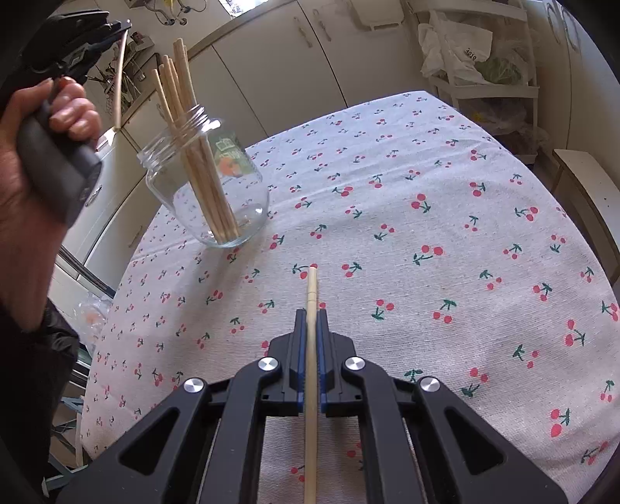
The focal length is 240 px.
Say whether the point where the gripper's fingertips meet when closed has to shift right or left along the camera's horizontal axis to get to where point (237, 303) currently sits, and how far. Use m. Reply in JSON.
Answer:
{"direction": "left", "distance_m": 0.055}

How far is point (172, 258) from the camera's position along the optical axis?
250mm

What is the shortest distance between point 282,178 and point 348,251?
0.138 metres

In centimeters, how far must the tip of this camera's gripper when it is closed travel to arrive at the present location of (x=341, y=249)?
5.4

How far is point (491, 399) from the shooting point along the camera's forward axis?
0.067m

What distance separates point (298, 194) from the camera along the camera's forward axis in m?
0.217

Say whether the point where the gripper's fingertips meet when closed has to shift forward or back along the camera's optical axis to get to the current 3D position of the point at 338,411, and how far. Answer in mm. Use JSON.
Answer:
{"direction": "back", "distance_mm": 65}

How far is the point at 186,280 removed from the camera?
0.696ft

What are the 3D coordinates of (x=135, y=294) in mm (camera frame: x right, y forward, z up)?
(-226, 243, -45)

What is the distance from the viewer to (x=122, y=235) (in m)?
0.937

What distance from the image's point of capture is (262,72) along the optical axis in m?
0.697

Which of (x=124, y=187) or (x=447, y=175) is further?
(x=124, y=187)

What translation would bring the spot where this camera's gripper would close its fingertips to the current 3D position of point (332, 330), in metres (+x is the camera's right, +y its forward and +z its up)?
(0.010, -0.004, -0.002)

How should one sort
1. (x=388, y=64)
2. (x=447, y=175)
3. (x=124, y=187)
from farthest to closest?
(x=124, y=187) > (x=388, y=64) > (x=447, y=175)

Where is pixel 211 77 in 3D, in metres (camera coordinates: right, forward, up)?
(-0.414, 0.707, 0.752)

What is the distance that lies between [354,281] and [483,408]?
0.100 meters

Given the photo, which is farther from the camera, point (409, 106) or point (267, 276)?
point (409, 106)

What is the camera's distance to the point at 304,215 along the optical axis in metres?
0.193

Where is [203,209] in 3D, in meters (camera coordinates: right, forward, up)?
(-0.090, 0.181, 0.041)

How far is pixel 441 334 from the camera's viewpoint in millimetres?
97

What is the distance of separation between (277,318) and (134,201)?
1328 mm

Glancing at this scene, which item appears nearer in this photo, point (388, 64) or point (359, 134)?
point (359, 134)

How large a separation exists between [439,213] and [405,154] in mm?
81

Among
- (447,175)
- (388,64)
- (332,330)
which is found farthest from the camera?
(388,64)

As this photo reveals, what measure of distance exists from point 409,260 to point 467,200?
6.5 cm

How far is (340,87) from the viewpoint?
72.6cm

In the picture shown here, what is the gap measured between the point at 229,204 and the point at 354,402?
0.173 m
